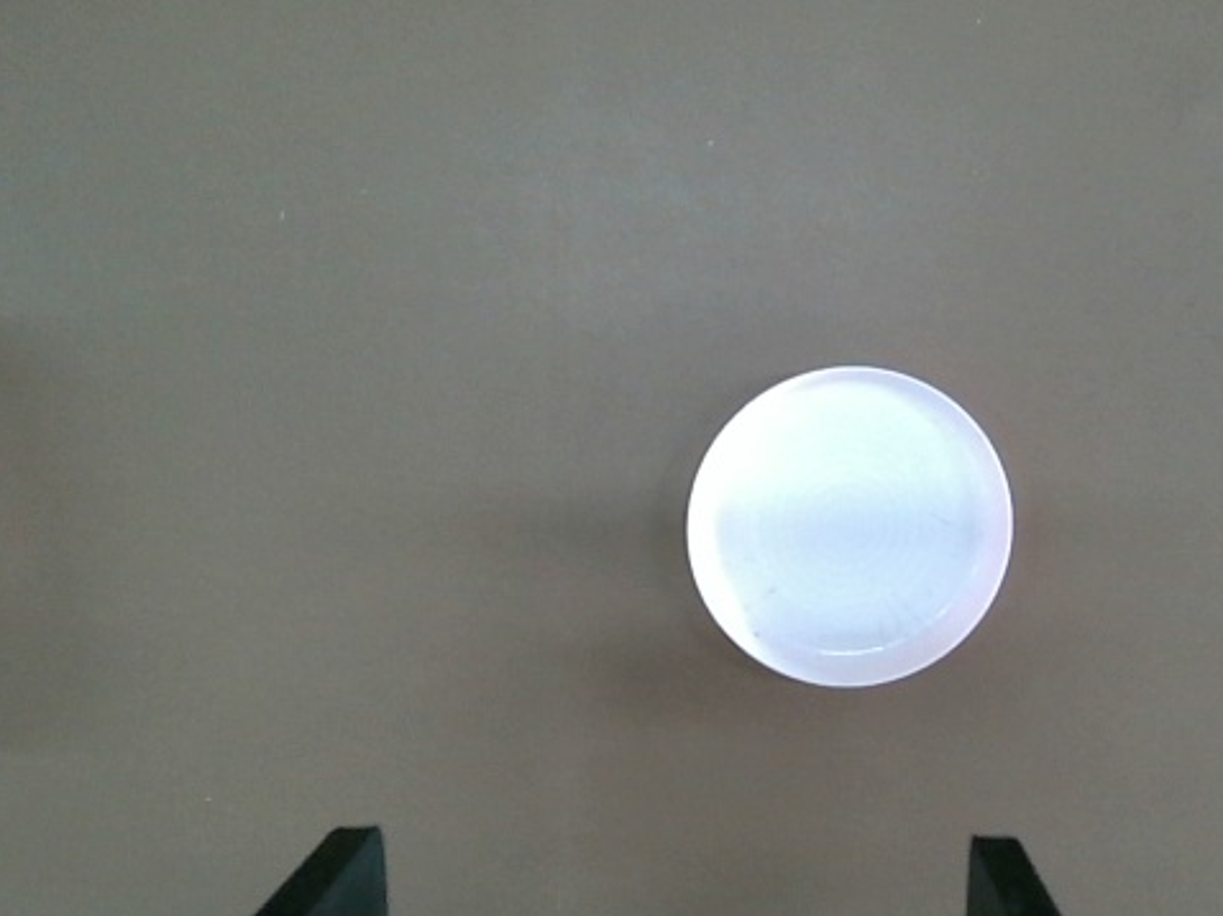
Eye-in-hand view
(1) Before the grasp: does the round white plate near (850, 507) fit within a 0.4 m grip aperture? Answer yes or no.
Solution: yes
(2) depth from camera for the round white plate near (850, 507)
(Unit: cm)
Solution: 57.3
